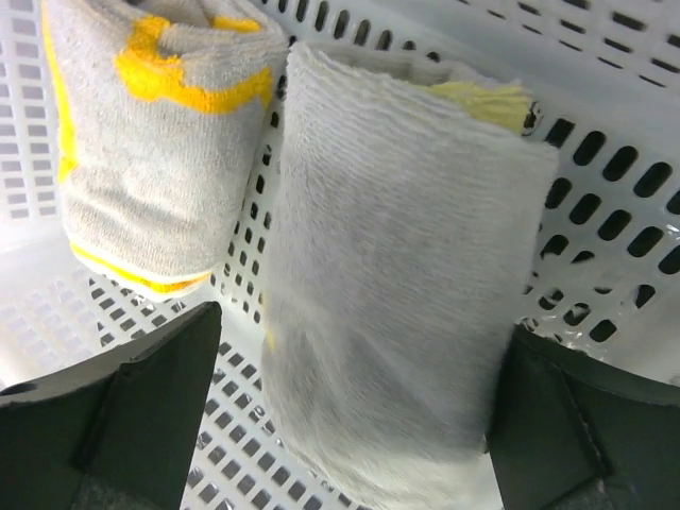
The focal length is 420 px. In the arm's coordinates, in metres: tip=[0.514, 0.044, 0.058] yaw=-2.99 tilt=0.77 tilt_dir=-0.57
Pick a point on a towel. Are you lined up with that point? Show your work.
Towel: at (409, 204)
Spot straight below the gripper: (339, 313)
Error right in the picture ≈ 0.036 m
Error up in the picture ≈ 0.049 m
Picture right, in the arm's axes = (cos(yaw), sin(yaw)) = (cos(-2.99), sin(-2.99)) = (-0.989, -0.151)
Picture up, in the arm's axes = (-sin(yaw), cos(yaw)) = (0.151, -0.989)
Move = error right × picture right + error up × picture up = 0.036 × (-0.989, -0.151) + 0.049 × (0.151, -0.989) = (-0.028, -0.054) m
Goal = tip + move = (0.514, 0.044) + (-0.028, -0.054) = (0.486, -0.010) m
Distance to move = √((-0.028)² + (-0.054)²) = 0.061 m
Lined up (within 0.02 m)? 0.061 ≥ 0.02, so no
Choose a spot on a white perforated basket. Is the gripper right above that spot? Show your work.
White perforated basket: at (598, 61)
Spot straight below the gripper: (339, 313)
Error right in the picture ≈ 0.061 m
Error up in the picture ≈ 0.081 m
Picture right, in the arm's axes = (cos(yaw), sin(yaw)) = (cos(-2.99), sin(-2.99)) = (-0.989, -0.151)
Picture up, in the arm's axes = (-sin(yaw), cos(yaw)) = (0.151, -0.989)
Move = error right × picture right + error up × picture up = 0.061 × (-0.989, -0.151) + 0.081 × (0.151, -0.989) = (-0.048, -0.089) m
Goal = tip + move = (0.514, 0.044) + (-0.048, -0.089) = (0.466, -0.045) m
Distance to move = √((-0.048)² + (-0.089)²) = 0.101 m
Lined up (within 0.02 m)? 0.101 ≥ 0.02, so no
